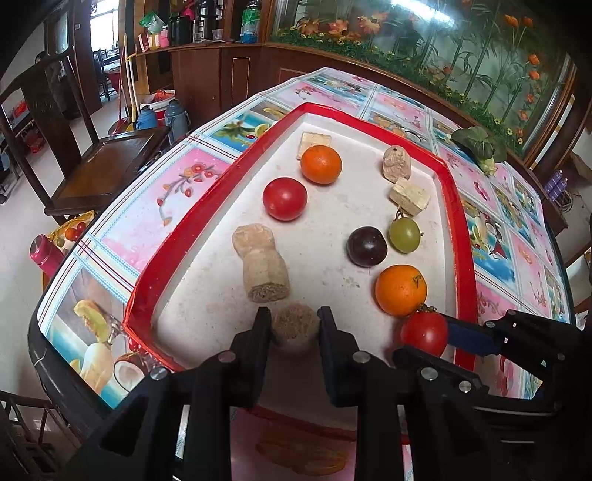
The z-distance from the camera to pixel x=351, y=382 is 6.8 centimetres.
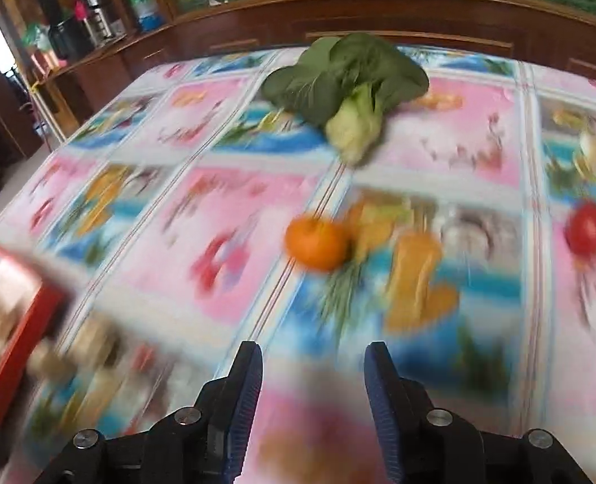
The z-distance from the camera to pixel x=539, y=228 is 17.9 centimetres.
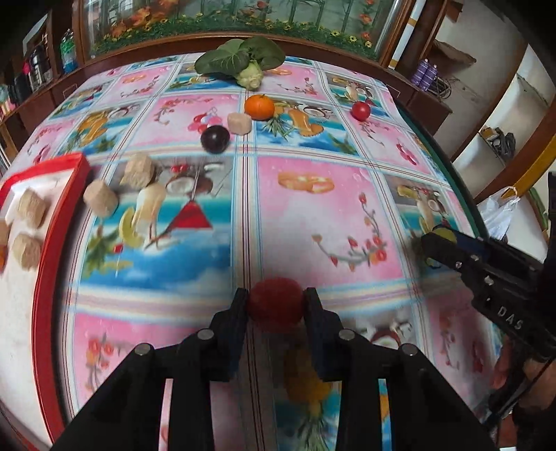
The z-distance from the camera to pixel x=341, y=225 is 16.8 centimetres.
